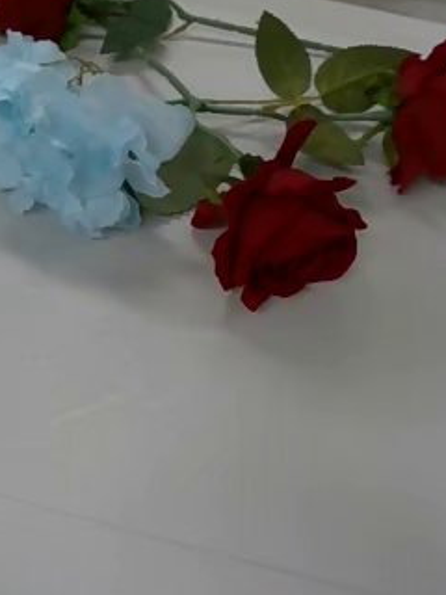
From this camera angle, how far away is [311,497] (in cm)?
35.5

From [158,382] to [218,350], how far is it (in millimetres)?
36

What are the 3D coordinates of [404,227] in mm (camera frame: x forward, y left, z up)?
(446, -110, 43)

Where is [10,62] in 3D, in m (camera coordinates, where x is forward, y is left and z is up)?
(0.384, 0.117, 0.129)

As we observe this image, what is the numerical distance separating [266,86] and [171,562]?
1.046 ft

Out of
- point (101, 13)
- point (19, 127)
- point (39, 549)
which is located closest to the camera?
point (39, 549)

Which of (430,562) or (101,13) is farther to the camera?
(101,13)

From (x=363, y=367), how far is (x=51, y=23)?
31.6cm

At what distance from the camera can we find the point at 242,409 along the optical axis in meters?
0.38

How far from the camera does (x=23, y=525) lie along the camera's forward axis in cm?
33.7

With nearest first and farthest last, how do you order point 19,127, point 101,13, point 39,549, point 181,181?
point 39,549 → point 19,127 → point 181,181 → point 101,13

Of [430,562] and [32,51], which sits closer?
[430,562]

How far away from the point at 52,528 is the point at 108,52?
31.4 cm

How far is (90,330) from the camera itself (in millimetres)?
391

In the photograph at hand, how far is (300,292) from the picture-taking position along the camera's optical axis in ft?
1.36

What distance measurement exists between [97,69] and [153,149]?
156 millimetres

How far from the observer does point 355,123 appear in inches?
19.27

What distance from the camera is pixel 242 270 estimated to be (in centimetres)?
37.4

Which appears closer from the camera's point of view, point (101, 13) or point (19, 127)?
point (19, 127)

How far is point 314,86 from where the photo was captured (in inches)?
19.06

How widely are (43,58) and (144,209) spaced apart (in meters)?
0.11

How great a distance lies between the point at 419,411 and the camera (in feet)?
1.25

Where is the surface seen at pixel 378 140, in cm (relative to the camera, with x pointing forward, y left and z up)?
(48.3, -10.4, 10.6)
